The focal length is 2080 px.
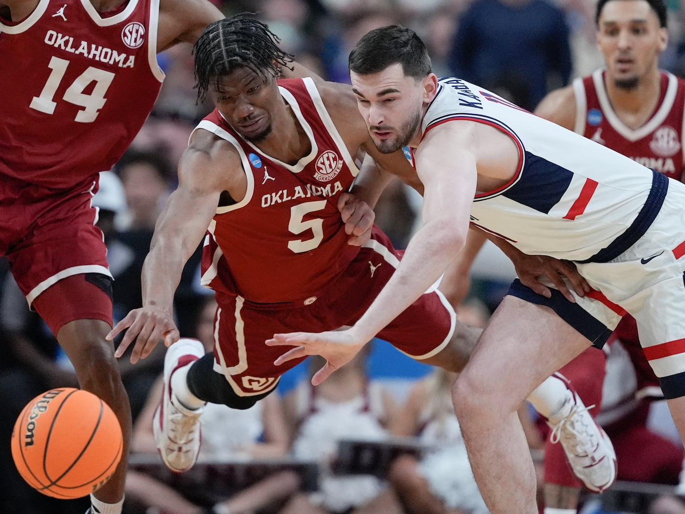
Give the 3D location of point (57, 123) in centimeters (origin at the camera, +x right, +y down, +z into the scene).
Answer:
(-141, -66, 1026)

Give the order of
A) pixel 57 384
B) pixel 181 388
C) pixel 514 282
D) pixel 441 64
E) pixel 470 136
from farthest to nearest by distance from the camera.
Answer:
pixel 441 64, pixel 57 384, pixel 181 388, pixel 514 282, pixel 470 136

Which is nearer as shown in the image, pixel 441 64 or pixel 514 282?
pixel 514 282

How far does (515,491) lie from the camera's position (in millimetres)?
9221

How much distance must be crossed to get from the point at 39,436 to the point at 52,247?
1.62 meters

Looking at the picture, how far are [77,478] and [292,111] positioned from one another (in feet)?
7.13

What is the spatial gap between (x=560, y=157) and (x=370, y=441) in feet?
19.8

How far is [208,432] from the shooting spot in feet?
49.7

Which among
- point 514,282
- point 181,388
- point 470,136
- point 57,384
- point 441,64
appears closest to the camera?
point 470,136

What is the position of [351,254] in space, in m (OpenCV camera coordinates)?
(0.05, -0.01, 10.99)

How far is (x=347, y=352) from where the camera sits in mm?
7582

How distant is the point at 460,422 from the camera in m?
9.28

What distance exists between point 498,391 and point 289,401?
686 cm

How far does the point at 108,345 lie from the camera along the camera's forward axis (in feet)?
33.1

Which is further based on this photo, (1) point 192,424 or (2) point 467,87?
(1) point 192,424

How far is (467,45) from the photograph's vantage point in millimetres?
21179

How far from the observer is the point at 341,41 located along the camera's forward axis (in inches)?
973

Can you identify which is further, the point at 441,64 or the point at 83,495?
the point at 441,64

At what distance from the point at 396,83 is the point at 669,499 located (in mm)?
6520

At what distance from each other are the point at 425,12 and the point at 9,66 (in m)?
16.1

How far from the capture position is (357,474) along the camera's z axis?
15.1 meters

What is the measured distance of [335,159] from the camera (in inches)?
402

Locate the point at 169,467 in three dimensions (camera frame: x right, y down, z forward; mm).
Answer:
(-1034, 1259, 12446)
